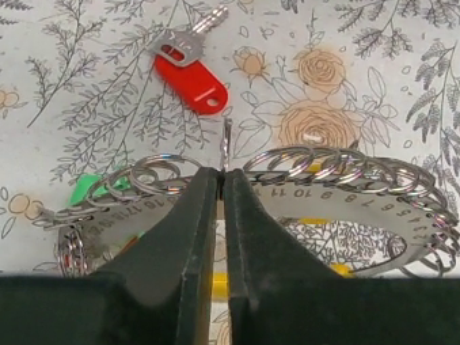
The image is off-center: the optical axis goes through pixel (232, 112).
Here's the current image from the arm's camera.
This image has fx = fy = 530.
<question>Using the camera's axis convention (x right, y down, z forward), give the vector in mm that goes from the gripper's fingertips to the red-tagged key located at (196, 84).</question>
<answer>(-14, -32, 124)</answer>
